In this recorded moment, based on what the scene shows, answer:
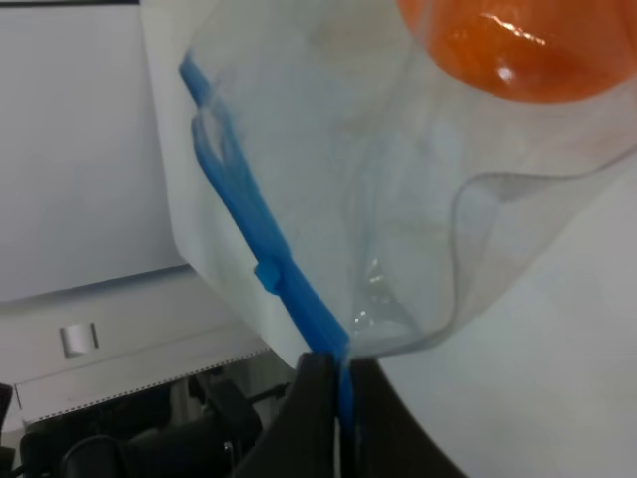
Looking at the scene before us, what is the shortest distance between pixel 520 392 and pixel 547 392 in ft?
0.060

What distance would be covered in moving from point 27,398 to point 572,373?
4.390 feet

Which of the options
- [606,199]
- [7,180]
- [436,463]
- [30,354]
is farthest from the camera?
[30,354]

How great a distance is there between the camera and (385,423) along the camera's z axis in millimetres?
88

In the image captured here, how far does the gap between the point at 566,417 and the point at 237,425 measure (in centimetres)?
40.3

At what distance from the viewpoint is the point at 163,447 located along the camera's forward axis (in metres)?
0.589

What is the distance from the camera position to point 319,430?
0.285 feet

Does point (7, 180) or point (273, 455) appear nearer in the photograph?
point (273, 455)

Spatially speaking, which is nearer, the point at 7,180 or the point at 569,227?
the point at 569,227

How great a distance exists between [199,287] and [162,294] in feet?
0.273

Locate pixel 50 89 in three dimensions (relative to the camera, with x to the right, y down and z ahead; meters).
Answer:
(-0.356, -0.195, 0.789)

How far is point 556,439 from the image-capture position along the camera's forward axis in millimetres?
259

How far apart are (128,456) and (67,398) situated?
0.887 metres

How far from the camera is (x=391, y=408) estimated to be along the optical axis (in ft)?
0.303

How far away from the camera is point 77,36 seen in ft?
2.563

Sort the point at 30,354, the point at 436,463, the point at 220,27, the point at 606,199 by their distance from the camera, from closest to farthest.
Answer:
the point at 436,463
the point at 606,199
the point at 220,27
the point at 30,354

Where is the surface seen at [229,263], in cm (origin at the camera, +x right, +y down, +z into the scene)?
(-10.7, 2.7, 67.5)

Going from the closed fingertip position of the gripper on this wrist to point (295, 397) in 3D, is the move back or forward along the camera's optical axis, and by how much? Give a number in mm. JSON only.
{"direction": "back", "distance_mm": 24}

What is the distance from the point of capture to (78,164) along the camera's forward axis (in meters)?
0.840

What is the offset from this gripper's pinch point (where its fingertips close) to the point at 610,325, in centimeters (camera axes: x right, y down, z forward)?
(10.0, 0.1, 10.0)

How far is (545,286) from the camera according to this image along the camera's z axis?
0.250m

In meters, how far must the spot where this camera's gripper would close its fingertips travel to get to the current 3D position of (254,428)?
0.504

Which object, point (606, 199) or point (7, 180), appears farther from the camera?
point (7, 180)

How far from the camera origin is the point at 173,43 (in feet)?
2.280

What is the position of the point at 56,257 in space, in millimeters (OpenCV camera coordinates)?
(-385, 26, 871)

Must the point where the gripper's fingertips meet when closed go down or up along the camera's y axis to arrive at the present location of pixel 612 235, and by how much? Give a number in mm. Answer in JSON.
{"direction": "up", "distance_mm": 31}

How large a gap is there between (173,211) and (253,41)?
437mm
